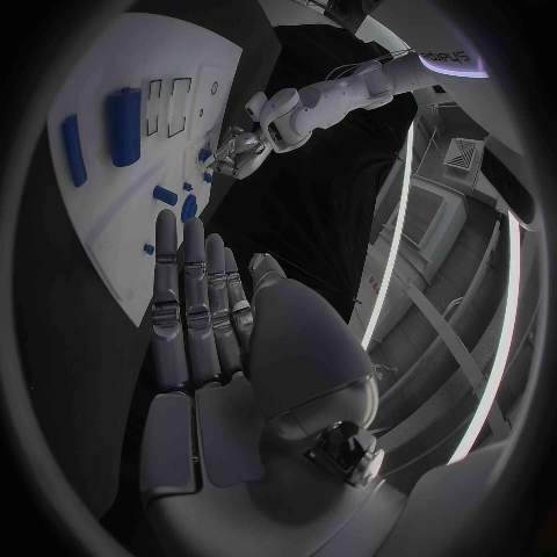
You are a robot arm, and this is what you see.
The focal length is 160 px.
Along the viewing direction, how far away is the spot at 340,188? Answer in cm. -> 102 cm
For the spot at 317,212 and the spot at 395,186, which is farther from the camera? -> The spot at 395,186
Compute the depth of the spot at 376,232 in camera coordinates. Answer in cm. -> 251 cm
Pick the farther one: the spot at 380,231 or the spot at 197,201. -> The spot at 380,231
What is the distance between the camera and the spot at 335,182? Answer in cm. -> 100 cm
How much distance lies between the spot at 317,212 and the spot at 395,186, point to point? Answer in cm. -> 256 cm
